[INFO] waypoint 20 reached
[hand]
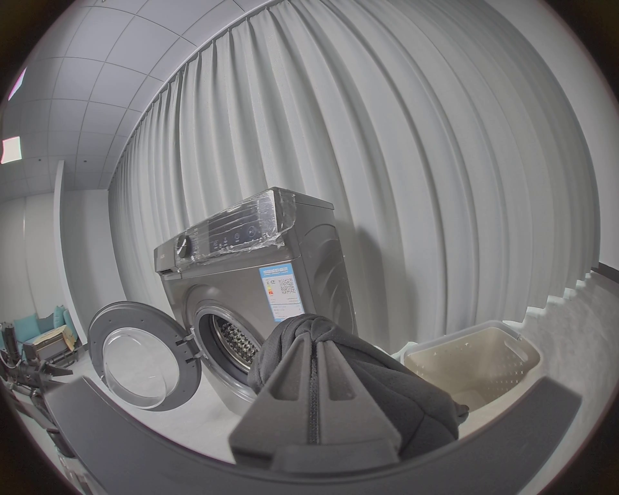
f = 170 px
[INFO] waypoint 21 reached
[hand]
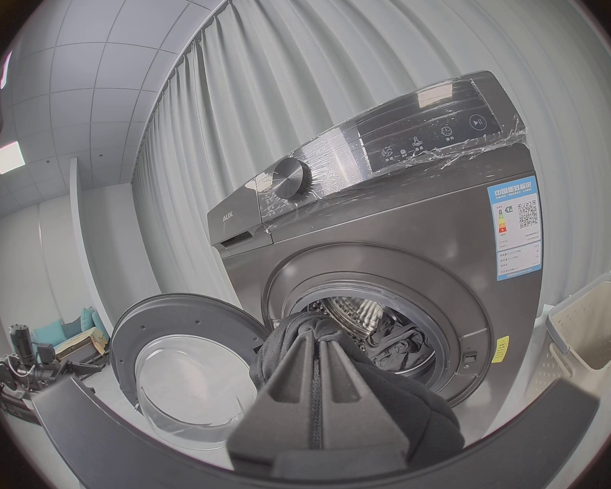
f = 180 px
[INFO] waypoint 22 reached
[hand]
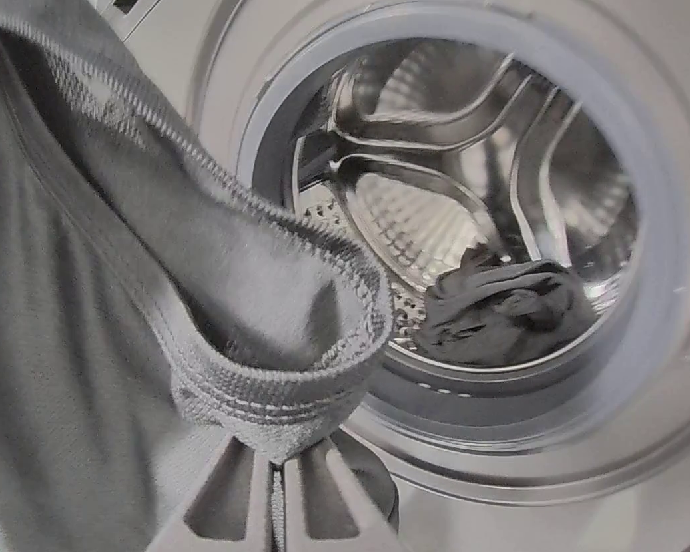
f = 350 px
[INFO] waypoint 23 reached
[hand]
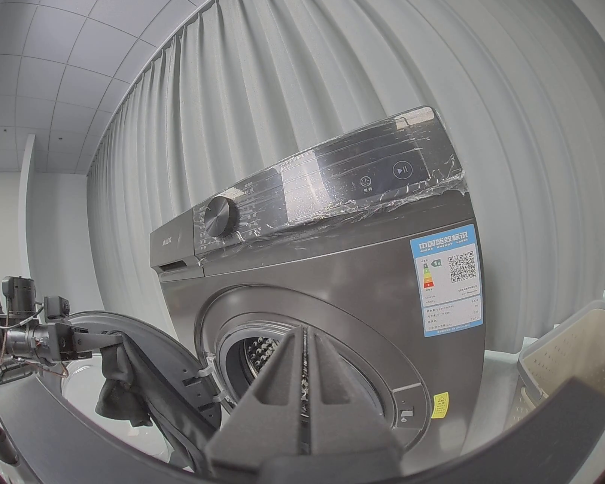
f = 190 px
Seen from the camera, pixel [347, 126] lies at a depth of 69.4 cm.
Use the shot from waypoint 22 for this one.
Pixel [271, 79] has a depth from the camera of 20.8 cm.
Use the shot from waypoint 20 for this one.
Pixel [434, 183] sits 62.1 cm from the camera.
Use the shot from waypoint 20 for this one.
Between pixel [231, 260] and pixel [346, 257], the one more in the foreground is pixel [231, 260].
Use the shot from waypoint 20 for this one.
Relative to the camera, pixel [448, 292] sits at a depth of 67.1 cm.
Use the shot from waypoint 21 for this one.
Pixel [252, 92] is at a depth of 80.7 cm.
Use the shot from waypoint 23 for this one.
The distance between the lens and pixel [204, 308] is 33.6 cm.
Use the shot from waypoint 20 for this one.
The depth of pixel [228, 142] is 92.5 cm.
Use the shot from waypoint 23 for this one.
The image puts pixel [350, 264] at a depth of 20.5 cm.
